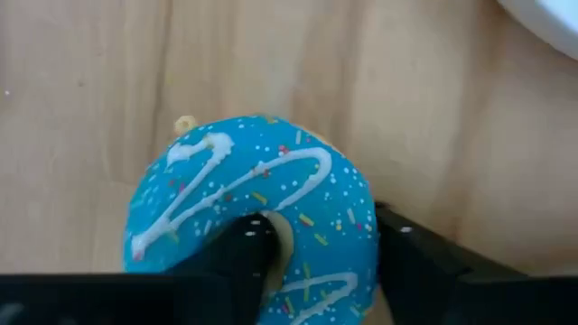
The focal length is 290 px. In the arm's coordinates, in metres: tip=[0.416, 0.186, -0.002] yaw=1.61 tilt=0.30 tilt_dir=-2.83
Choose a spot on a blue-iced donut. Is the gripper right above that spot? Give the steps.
Blue-iced donut: pixel (316, 203)
Going straight down, the gripper lands at: (319, 213)
Error right in the picture: about -0.001 m
Error up in the picture: about 0.009 m
Picture right, in the arm's axes = (cos(yaw), sin(yaw)) = (cos(1.61), sin(1.61)) = (-0.039, 0.999)
Picture up, in the arm's axes = (-sin(yaw), cos(yaw)) = (-0.999, -0.039)
Move = error right * picture right + error up * picture up = -0.001 * (-0.039, 0.999) + 0.009 * (-0.999, -0.039) = (-0.009, -0.001) m
New position = tip + move = (0.416, 0.186) + (-0.009, -0.001) = (0.407, 0.185) m
Length of the move = sqrt((-0.009)^2 + (-0.001)^2) = 0.009 m
Lined up (within 0.02 m)? 0.009 < 0.02, so yes
